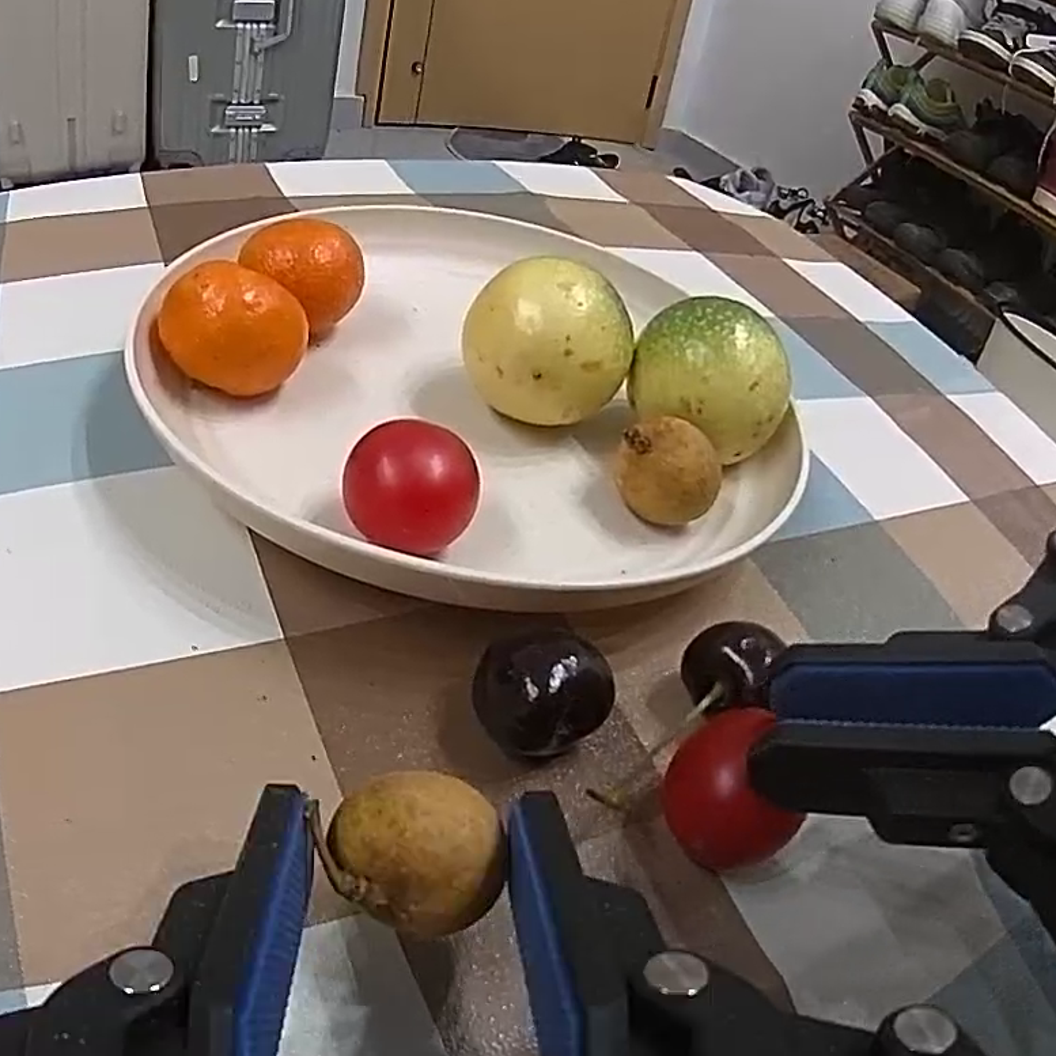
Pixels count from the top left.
If you listed the objects in the order a Hebrew reader scans a line, which comes first, the dark plum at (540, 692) or the green-yellow round fruit at (714, 367)? The green-yellow round fruit.
Sweeping sideways from the photo's centre, which direction gets you to the edge without ever passing the green-yellow round fruit at (714, 367), right or left? Left.
After rotating the image 180 degrees, would the large green-yellow fruit at (548, 336) be shown higher than the dark plum? No.
